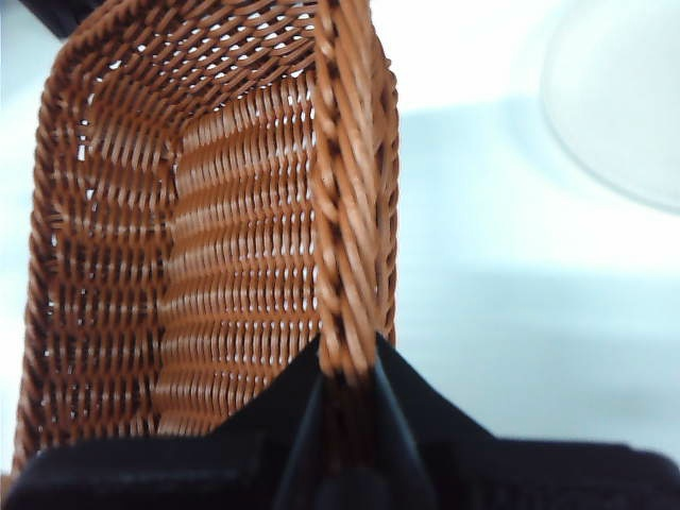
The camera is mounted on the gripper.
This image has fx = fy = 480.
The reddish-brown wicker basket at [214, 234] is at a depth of 0.25 m.
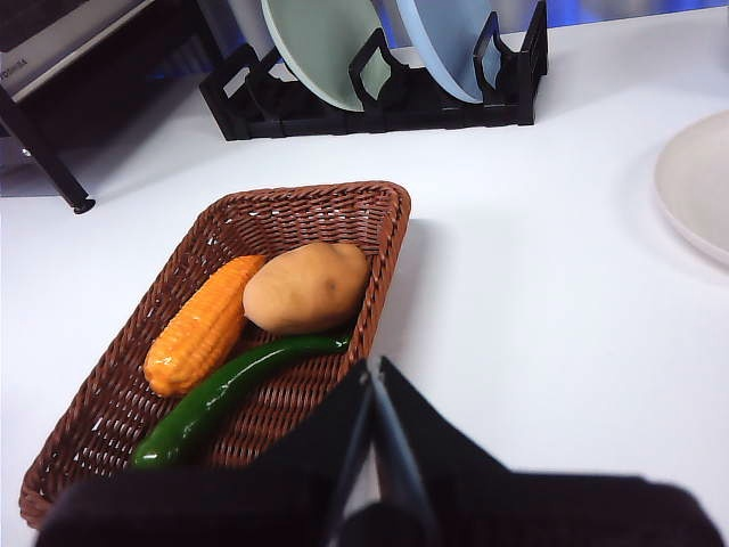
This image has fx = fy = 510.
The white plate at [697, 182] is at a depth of 0.41 m.
